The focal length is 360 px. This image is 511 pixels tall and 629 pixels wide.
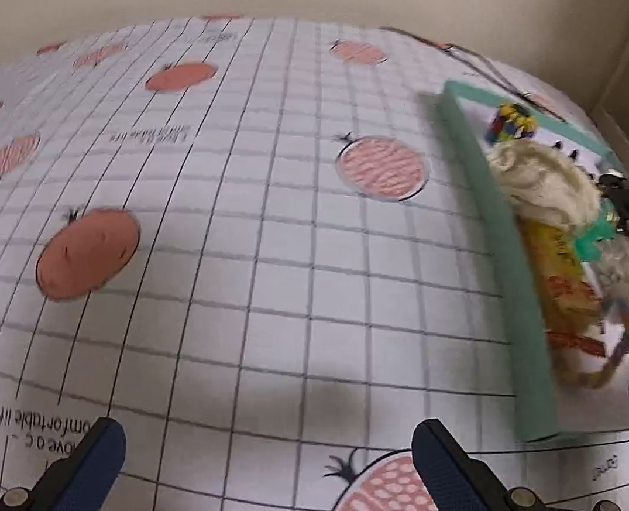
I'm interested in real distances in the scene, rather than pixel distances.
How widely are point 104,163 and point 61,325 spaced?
131 millimetres

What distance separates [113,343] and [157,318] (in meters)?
0.026

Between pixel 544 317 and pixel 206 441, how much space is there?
173mm

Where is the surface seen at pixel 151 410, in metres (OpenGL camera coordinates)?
(-0.071, -0.066, -0.134)

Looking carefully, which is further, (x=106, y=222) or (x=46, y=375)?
(x=106, y=222)

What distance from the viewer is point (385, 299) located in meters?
0.181

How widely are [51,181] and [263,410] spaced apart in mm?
227

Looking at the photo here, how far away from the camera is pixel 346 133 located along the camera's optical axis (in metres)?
0.262

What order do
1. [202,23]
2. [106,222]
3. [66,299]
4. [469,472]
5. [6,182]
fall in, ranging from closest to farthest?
[469,472], [66,299], [106,222], [6,182], [202,23]

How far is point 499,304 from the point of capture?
18.9cm

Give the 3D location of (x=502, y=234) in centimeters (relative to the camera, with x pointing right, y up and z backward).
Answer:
(11.3, 1.7, -19.4)

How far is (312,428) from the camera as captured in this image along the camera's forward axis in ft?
0.458

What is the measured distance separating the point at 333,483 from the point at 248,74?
0.335 metres

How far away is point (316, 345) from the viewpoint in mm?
162

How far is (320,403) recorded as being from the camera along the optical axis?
146mm

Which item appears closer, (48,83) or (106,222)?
(106,222)

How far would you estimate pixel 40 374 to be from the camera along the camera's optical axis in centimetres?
13.4

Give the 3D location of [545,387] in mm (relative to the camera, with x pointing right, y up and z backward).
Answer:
(109, -54, -134)

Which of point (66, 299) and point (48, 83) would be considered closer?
point (66, 299)

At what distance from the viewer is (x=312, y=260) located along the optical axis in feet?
0.623

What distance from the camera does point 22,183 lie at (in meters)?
0.213

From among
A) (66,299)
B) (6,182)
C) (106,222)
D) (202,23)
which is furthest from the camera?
(202,23)

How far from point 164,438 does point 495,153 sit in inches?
10.64
